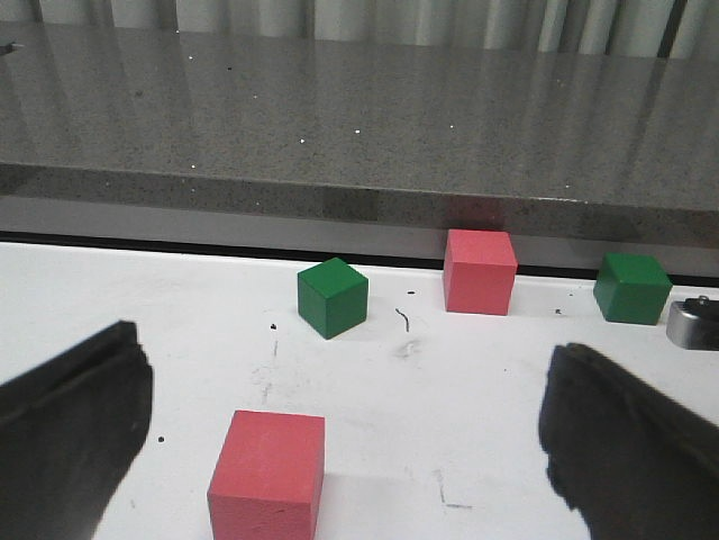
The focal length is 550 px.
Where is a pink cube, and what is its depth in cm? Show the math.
Position in the image: (480, 261)
Endpoints: (477, 312), (483, 231)
Apparent size = √((483 - 477)² + (312 - 231)²) = 81 px
Actual size ≈ 8.0 cm
Depth = focal length · actual size / apparent size = 550 · 8.0 / 81 = 54.3 cm
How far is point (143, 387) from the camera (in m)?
0.094
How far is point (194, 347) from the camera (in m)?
0.487
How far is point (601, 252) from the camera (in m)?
0.575
